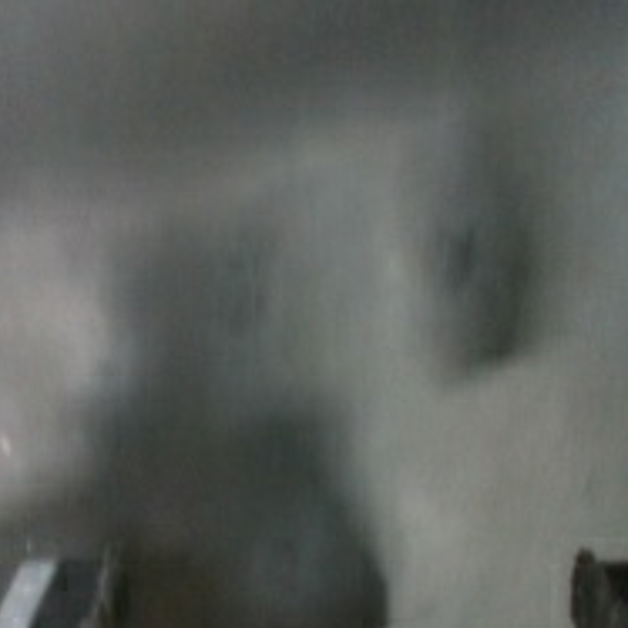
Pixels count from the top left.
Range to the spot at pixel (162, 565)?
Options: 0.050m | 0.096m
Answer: 0.096m
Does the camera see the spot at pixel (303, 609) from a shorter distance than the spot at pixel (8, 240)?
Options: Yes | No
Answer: No
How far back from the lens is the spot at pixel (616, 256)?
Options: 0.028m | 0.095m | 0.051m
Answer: 0.095m
